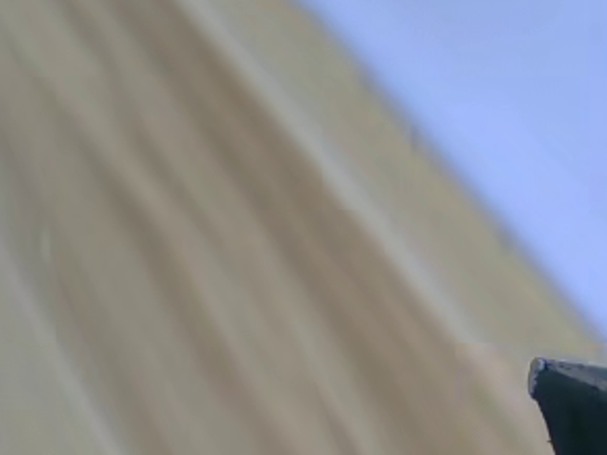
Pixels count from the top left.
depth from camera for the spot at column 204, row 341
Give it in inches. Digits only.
11.5
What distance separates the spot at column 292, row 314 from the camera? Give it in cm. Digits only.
31.0
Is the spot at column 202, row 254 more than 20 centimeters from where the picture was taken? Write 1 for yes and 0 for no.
1
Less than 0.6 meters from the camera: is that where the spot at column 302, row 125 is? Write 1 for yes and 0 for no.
1
